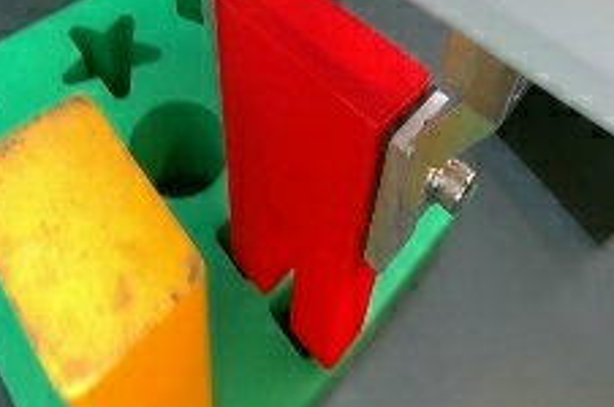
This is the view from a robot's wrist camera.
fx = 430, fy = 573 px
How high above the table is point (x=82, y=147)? About 152 mm.
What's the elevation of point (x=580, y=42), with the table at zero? About 192 mm.
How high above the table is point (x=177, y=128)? About 34 mm.
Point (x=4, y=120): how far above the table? About 50 mm.
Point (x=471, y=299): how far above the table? About 0 mm.
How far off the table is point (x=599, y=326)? About 0 mm.
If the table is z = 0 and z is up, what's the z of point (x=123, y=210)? About 152 mm.
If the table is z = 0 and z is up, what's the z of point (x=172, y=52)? About 50 mm.
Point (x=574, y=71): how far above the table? About 189 mm.
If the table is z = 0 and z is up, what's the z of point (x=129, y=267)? About 152 mm.
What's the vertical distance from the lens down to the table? About 226 mm.
